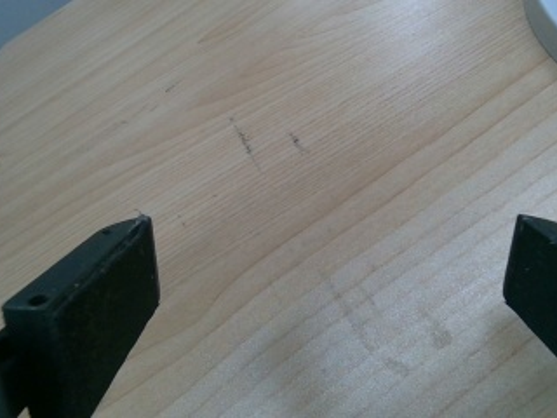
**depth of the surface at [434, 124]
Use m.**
0.158 m.

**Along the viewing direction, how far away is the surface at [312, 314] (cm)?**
13.7 cm.

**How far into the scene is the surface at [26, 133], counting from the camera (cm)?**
26.2 cm.

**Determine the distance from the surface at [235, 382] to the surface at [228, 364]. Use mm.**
7 mm.

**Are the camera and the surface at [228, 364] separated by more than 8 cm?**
Yes.

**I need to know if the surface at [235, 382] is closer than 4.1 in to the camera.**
No.

